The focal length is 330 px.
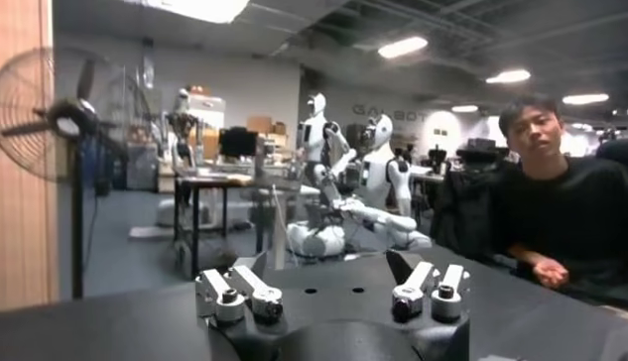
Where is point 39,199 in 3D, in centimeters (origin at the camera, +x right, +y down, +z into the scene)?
(-122.9, 8.6, 144.7)

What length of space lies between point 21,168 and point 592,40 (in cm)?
728.1

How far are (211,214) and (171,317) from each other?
3.516 m

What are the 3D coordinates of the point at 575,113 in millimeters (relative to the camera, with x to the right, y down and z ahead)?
(4977, -1270, 6102)

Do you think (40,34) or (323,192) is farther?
(323,192)

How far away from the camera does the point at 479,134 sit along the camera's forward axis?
7654 millimetres

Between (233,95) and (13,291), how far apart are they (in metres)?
6.005

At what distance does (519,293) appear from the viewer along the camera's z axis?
0.664 meters

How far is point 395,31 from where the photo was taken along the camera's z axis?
604.6cm

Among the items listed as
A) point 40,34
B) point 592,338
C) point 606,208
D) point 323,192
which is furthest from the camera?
point 323,192

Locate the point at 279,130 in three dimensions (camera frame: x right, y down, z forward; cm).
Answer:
(-76.9, -111.0, 724.7)

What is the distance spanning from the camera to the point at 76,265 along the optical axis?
4.072 ft

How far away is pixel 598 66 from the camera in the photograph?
6.101 metres

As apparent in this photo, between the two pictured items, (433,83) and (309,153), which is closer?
(309,153)

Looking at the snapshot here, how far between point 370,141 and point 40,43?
1.747 metres

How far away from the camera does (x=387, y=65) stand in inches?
281.81

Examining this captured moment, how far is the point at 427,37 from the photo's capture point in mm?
5985

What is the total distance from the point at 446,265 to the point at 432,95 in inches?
292.05

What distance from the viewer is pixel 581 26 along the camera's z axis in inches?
191.39

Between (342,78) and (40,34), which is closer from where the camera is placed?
(40,34)

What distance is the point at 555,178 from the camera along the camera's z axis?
3.345 feet

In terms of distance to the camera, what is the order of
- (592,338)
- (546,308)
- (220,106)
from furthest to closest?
(220,106) > (546,308) > (592,338)

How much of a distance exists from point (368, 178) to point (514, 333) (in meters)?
1.604
